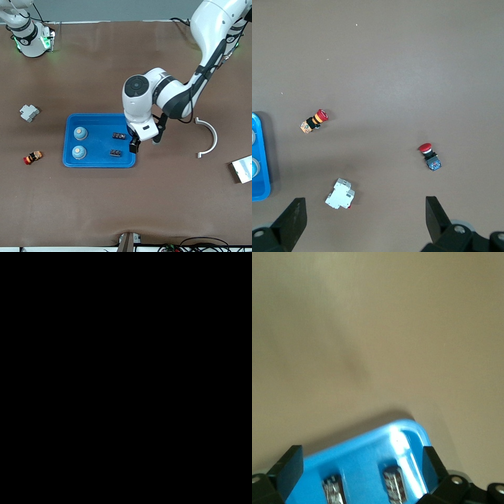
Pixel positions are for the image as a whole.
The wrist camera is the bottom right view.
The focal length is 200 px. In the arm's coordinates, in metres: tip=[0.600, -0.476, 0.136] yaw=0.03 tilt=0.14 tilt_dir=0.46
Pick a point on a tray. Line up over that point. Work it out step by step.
Tray: at (363, 459)
Where the gripper would land: (356, 419)
Offset right in the image ≈ 0.008 m
Offset up in the image ≈ -0.061 m
Image right, in the arm's axes = (cos(yaw), sin(yaw)) = (cos(0.03), sin(0.03)) = (1.000, 0.030)
Image up, in the arm's axes = (-sin(yaw), cos(yaw)) = (-0.030, 1.000)
Move = offset right * image right + offset up * image up = 0.008 * (1.000, 0.030) + (-0.061) * (-0.030, 1.000) = (0.010, -0.061) m
New position = tip + move = (0.600, -0.476) + (0.010, -0.061) = (0.610, -0.537) m
Length of the move = sqrt(0.010^2 + (-0.061)^2) = 0.062 m
Lined up before the move (within 0.02 m)? 0.062 >= 0.02, so no
